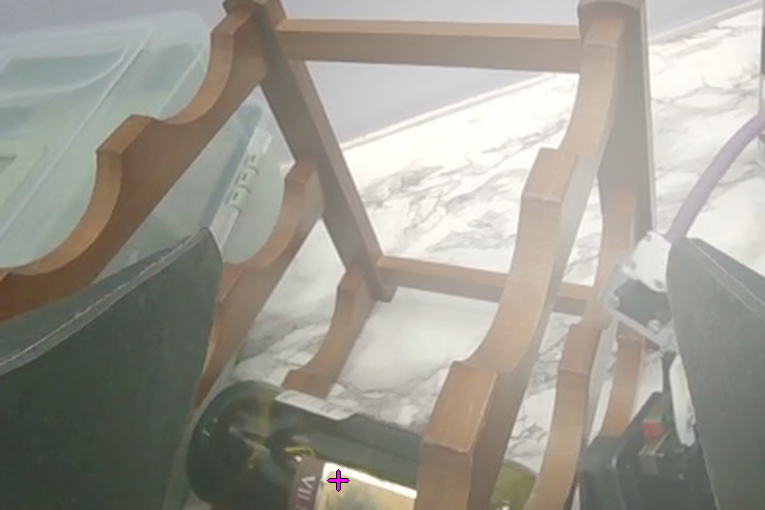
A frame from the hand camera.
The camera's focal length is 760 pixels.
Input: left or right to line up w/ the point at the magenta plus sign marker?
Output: Left
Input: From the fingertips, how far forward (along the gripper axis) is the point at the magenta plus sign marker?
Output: 4.5 centimeters
